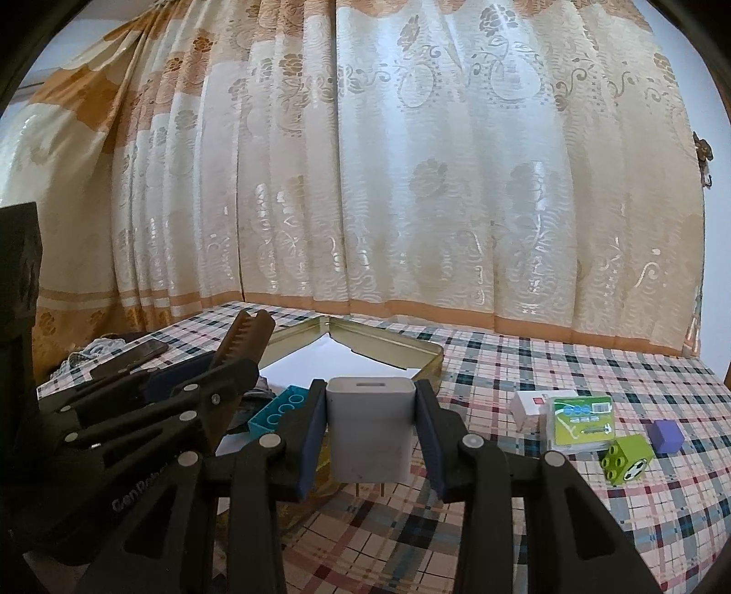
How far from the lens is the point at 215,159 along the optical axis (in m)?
0.561

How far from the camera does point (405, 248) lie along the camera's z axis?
506mm

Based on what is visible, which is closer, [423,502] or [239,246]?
[423,502]

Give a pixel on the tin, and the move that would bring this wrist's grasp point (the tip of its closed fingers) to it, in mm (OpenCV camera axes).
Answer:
(411,352), offset (52, 10, 209)

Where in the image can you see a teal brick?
(274, 414)

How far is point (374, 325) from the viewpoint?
52.6 centimetres

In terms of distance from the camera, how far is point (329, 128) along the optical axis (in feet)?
1.471

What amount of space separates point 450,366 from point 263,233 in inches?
19.64

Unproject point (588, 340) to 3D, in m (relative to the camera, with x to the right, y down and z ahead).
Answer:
(0.393, 0.046, 0.389)

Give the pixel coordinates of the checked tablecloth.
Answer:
(639, 519)

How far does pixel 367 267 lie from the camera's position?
0.522m

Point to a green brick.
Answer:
(628, 459)

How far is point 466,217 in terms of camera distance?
16.43 inches

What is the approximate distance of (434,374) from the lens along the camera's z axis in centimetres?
28.5

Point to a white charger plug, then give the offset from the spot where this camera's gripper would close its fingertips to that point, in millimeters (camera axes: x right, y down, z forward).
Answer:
[371,434], offset (0, 13, -21)

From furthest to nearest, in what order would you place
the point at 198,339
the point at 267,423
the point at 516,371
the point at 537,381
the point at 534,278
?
the point at 198,339 > the point at 534,278 > the point at 516,371 > the point at 537,381 > the point at 267,423

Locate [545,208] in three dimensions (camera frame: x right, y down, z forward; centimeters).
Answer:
(28.2, -17.0, 35.9)

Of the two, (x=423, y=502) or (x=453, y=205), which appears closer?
(x=423, y=502)

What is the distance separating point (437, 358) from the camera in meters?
0.285

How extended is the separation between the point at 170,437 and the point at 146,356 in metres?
0.431

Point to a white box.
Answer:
(530, 405)

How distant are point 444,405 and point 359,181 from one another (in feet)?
1.307

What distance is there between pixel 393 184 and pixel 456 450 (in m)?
0.493
